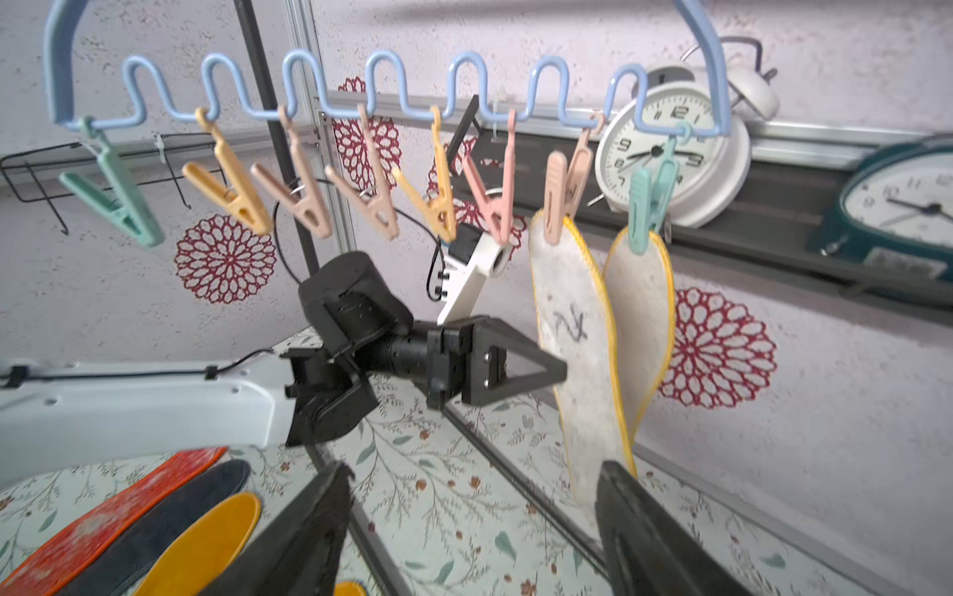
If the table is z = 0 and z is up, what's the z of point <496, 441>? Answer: 0.0 in
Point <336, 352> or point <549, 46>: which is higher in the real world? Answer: point <549, 46>
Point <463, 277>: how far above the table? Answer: 12.3 in
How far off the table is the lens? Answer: 18.1 in
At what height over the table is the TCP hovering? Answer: 14.4 in
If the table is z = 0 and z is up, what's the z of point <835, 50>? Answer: 18.5 in
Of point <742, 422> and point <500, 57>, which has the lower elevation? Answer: point <742, 422>
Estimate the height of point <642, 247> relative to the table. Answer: 14.3 in
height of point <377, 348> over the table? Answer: 9.7 in
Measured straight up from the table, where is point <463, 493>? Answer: 0.0 in
